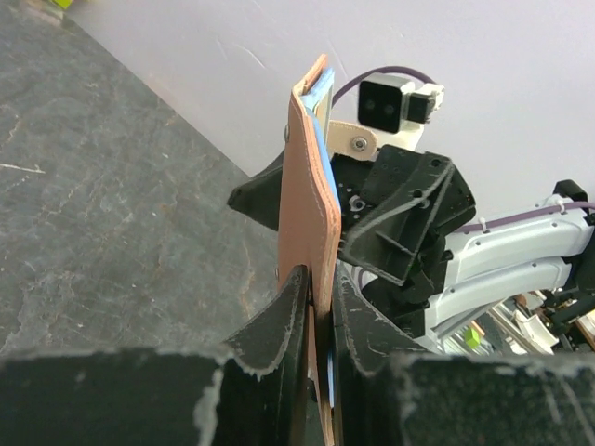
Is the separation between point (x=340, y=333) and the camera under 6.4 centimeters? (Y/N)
N
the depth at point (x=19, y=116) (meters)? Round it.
0.47
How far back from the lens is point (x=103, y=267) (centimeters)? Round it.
41
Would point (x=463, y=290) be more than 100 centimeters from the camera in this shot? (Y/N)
N
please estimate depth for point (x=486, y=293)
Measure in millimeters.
485
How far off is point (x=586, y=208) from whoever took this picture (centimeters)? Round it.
44
